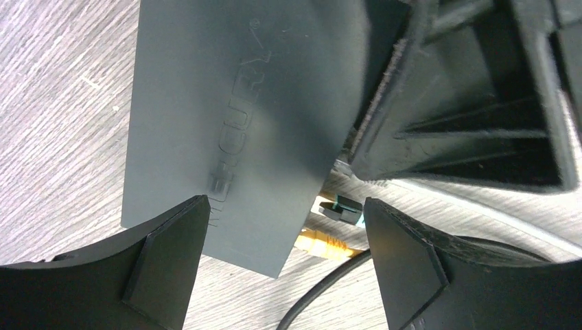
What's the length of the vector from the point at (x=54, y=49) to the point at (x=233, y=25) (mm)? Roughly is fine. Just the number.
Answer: 107
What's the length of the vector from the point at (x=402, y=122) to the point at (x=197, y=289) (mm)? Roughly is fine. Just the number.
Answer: 204
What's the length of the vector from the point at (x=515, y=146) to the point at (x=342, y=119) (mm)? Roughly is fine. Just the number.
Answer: 64
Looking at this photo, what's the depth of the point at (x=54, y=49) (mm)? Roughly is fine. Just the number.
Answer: 154
